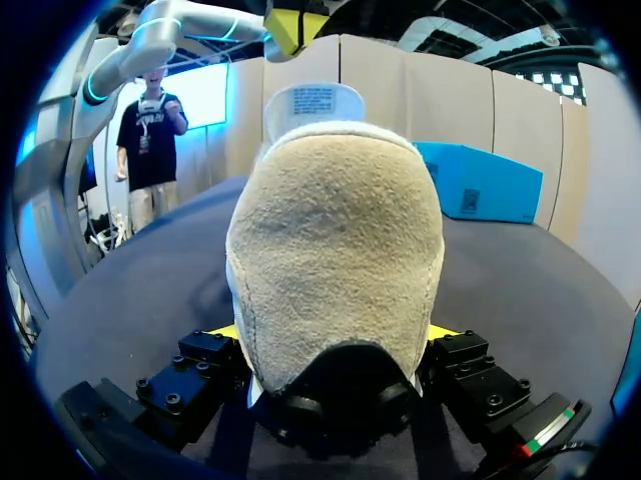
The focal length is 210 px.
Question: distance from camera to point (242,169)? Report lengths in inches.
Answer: 71.3 inches

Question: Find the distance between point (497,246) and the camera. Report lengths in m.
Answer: 0.254 metres

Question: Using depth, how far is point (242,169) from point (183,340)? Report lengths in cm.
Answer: 208.5 centimetres

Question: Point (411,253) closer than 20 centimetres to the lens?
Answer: yes

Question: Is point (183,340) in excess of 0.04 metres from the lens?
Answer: yes

